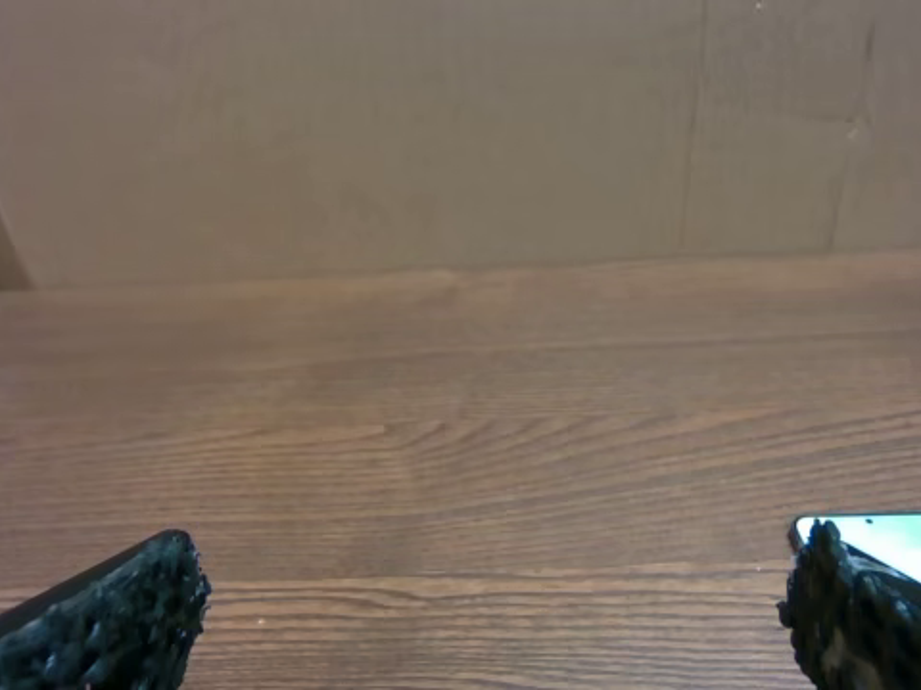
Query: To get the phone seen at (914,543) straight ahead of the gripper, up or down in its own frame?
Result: down
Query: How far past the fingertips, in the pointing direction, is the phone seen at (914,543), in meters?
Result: about 0.149 meters
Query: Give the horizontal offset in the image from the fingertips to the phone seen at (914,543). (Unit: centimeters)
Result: 19.1 centimeters to the right
